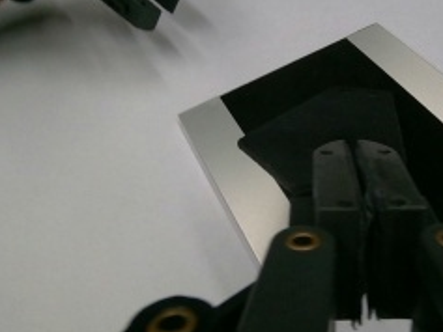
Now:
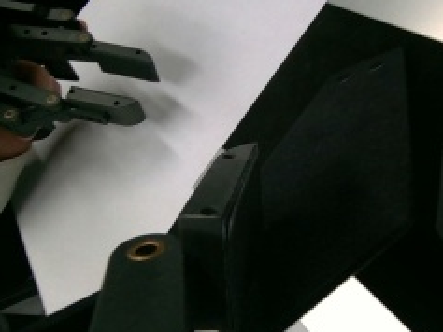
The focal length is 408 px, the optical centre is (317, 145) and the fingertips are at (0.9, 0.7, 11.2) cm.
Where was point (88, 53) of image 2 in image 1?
out of view
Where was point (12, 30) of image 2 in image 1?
out of view
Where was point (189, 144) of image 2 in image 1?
[185, 80]
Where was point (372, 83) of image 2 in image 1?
[369, 102]
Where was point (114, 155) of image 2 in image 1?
[94, 54]
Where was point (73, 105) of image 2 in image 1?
out of view
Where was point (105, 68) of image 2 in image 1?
out of view
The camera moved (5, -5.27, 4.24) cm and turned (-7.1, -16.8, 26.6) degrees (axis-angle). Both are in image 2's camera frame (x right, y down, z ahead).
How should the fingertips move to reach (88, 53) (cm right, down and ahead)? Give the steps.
Same point in image 1: out of view, so can't triangulate
Depth by eye ≈ 26.5 cm
Right of the camera = (x − centre x) × depth ÷ focal length = (88 − 317) × 26.5 ÷ 408 = -14.9 cm
Down from the camera = (y − centre y) × depth ÷ focal length = (53 − 145) × 26.5 ÷ 408 = -6.0 cm
Offset = (right, down, depth) − fingertips = (-14.9, -6.0, 26.5) − (0.9, 0.7, 11.2) = (-15.8, -6.7, 15.3) cm
Between the fingers? no
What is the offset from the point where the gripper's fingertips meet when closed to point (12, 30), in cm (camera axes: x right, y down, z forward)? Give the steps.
Same point in image 1: out of view, so can't triangulate
Depth by eye ≈ 26.1 cm
Right of the camera ≈ -19.8 cm
Down from the camera ≈ -7.4 cm
Offset = (right, down, depth) − fingertips = (-19.8, -7.4, 26.1) − (0.9, 0.7, 11.2) = (-20.7, -8.1, 14.9) cm
Between the fingers? no
